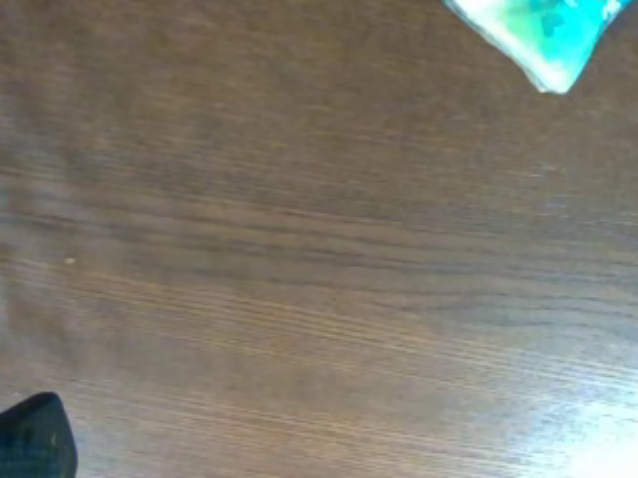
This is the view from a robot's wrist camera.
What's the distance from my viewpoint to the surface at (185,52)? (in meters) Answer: Roughly 0.247 m.
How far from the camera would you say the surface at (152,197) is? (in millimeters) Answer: Its depth is about 265 mm.
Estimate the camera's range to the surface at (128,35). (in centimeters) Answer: The camera is 24.7 cm from the surface at (128,35).
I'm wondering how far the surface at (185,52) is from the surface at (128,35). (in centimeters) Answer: It comes to 2.1 cm.
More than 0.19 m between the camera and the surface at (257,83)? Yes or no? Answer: Yes
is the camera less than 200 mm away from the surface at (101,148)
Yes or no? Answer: No
